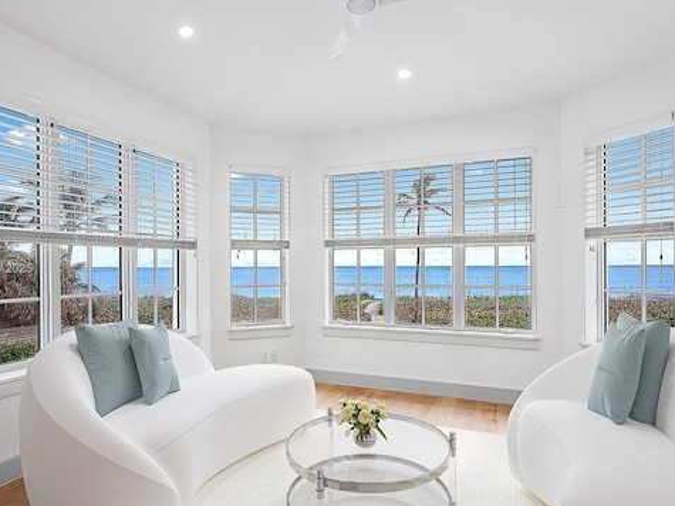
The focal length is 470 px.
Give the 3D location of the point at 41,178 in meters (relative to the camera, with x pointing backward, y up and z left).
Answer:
(-2.99, 0.49, 1.93)

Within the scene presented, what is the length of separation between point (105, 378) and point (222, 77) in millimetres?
2336

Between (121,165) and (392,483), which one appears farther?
(121,165)

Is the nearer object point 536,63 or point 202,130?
point 536,63

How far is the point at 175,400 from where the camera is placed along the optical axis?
2663 millimetres

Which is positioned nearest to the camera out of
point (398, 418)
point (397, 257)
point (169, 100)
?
point (398, 418)

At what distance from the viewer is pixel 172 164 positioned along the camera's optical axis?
4.24m

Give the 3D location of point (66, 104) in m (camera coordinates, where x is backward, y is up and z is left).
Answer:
(-3.16, 1.01, 1.85)

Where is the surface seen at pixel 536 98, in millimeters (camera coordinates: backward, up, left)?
(-4234, 1312, -1688)

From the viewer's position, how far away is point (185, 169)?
14.3ft

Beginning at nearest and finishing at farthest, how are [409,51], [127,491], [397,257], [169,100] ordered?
1. [127,491]
2. [409,51]
3. [169,100]
4. [397,257]

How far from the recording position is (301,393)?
11.0ft

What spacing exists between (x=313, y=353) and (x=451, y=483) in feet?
9.28

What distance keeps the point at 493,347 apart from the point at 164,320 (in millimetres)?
3017

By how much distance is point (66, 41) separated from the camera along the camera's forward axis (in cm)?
298

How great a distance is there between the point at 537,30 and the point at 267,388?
9.23 ft

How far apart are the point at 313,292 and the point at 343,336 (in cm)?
57

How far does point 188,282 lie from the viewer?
442 cm

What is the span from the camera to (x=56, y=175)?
309 centimetres

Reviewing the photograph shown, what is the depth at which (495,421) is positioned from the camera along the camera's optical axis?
385 cm

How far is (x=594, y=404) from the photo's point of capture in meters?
2.50

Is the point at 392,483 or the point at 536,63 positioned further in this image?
the point at 536,63

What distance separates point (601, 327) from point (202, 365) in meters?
3.23
